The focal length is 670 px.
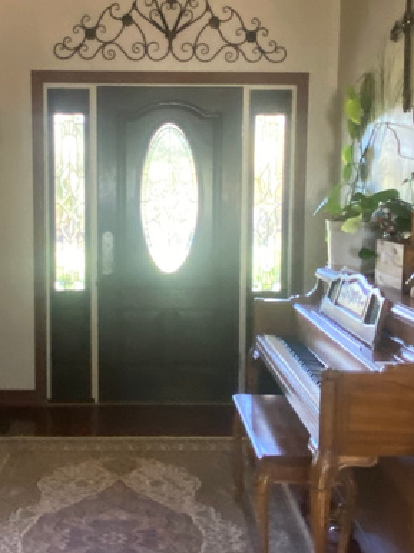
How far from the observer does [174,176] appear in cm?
435

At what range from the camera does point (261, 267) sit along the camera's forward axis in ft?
14.8

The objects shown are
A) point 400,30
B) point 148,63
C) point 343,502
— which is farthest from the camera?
point 148,63

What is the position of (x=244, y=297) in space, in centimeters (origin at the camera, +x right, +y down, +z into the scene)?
(24, 14, 448)

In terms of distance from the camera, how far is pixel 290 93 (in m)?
4.37

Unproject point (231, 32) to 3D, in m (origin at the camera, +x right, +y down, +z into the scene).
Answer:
(0.15, -1.54, 4.26)

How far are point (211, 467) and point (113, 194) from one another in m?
1.83

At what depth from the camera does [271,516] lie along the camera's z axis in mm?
3099

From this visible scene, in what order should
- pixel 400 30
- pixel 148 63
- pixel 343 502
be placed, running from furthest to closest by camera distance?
1. pixel 148 63
2. pixel 400 30
3. pixel 343 502

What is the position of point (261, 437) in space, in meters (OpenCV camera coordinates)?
(0.20, 0.61, 2.58)

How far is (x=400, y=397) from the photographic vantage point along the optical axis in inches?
82.5

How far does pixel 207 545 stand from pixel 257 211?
7.48 ft

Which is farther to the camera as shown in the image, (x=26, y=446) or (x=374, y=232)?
(x=26, y=446)

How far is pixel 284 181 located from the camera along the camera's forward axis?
4.45 m

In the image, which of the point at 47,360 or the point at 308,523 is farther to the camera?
the point at 47,360

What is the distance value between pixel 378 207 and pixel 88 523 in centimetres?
184

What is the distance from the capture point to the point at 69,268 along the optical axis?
440cm

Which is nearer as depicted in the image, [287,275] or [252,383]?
[252,383]

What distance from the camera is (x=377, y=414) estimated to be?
6.88 ft

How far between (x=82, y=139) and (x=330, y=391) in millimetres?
2812

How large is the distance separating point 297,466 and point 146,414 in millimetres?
2071

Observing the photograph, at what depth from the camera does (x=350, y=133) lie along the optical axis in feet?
13.1

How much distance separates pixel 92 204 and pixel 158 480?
1.84 metres
